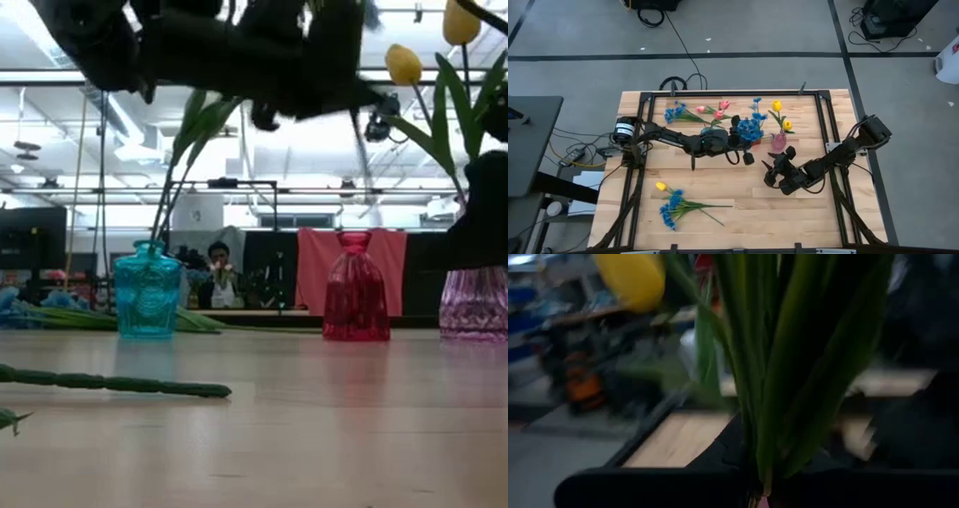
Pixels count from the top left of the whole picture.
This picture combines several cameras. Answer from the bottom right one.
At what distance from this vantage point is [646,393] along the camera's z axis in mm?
2172

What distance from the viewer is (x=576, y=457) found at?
69.94 inches

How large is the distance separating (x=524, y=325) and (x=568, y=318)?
76.0 cm

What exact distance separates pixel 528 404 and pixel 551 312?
48.28 inches

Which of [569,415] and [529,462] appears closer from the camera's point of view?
[529,462]

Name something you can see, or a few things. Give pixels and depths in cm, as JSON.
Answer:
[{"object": "green stems", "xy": [759, 465], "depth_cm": 7.0}]

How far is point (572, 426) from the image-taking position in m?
2.24

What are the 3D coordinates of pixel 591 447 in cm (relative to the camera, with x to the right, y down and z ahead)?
(-118.9, 53.6, 187.1)

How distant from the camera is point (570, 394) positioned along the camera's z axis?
232.9 centimetres

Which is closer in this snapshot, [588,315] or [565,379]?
[565,379]

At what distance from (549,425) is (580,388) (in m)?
0.51

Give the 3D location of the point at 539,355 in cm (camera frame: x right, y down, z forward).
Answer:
(-258.7, -36.6, 299.0)

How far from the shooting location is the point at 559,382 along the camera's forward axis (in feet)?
7.79

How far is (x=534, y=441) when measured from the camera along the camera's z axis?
82.58 inches

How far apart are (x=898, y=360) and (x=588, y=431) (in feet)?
8.13

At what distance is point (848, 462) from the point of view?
210 mm

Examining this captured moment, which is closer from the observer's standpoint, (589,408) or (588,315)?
(589,408)

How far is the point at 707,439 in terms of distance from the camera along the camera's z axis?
45.5cm
